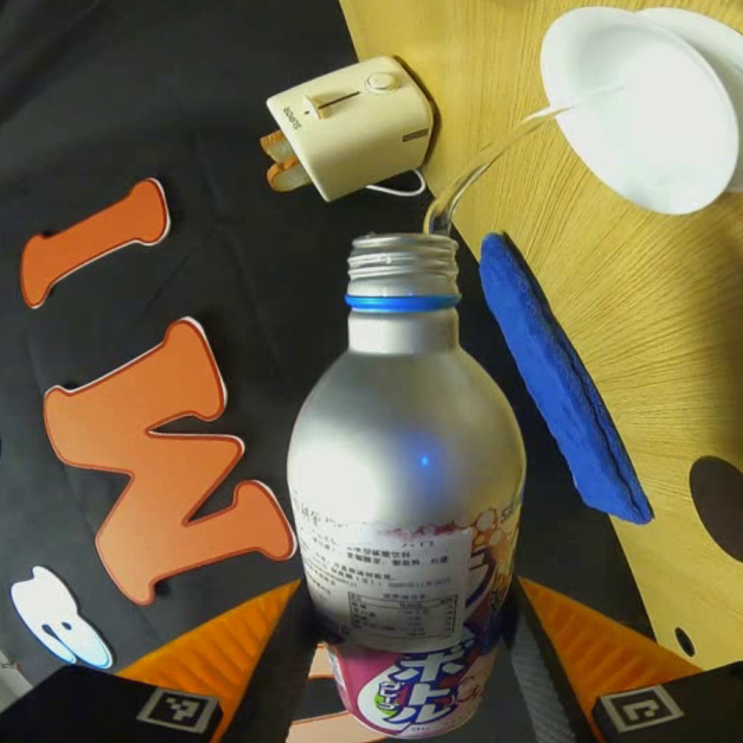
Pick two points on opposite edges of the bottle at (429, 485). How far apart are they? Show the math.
Physical size ≈ 5.5 cm
Endpoints: (290, 485), (522, 485)
Size in the image = 522 - 290 = 232 px
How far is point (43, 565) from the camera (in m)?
0.490
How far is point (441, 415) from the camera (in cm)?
9.5
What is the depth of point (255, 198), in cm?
53.0
